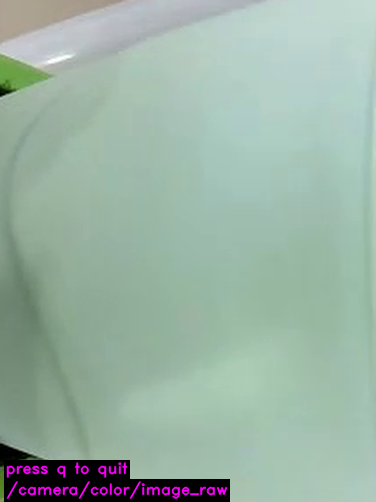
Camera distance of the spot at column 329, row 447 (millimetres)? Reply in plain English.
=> 60 millimeters from the camera.
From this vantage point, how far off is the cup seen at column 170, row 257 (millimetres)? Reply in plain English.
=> It's roughly 69 millimeters from the lens.
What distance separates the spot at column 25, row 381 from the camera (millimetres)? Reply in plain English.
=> About 88 millimeters.
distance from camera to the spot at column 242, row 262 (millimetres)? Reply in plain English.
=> Roughly 63 millimeters from the viewpoint.
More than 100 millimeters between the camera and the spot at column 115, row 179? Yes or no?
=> No.
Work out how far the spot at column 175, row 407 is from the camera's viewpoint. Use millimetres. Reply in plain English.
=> Estimated at 71 millimeters.
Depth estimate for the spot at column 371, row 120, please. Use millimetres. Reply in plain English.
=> I'd say 56 millimeters.
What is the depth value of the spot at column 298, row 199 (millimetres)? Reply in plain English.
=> Somewhere near 59 millimeters.
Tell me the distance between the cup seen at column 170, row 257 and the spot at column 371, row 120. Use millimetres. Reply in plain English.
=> Estimated: 26 millimeters.
